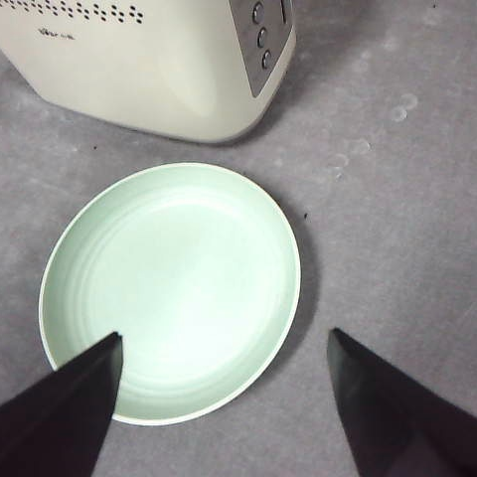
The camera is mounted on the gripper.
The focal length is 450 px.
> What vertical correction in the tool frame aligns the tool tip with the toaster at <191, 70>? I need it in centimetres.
Up by 6.8 cm.
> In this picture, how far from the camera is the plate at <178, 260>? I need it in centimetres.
35.4 cm.
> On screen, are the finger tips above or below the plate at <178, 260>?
Below.
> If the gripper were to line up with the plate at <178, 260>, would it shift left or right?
Left.
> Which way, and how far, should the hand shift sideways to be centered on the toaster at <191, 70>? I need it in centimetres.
Left by 2.3 cm.
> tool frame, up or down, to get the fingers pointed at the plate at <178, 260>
Down.
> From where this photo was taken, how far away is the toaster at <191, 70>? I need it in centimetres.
30.6 cm.
